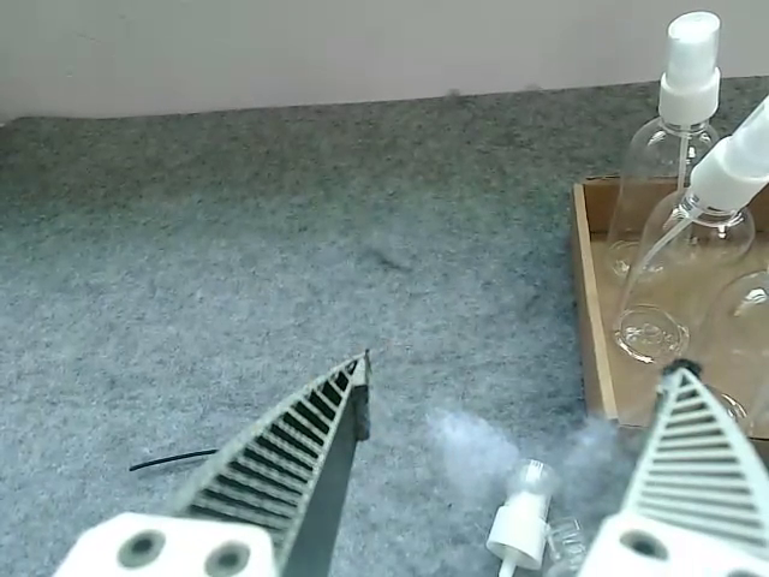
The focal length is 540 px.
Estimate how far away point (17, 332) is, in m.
0.36
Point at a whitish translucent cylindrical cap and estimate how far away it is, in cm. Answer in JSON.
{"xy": [690, 84], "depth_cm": 22.1}
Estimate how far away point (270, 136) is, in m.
0.46
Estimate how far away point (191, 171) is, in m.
0.45
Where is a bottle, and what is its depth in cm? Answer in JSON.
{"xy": [701, 231], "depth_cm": 21.8}
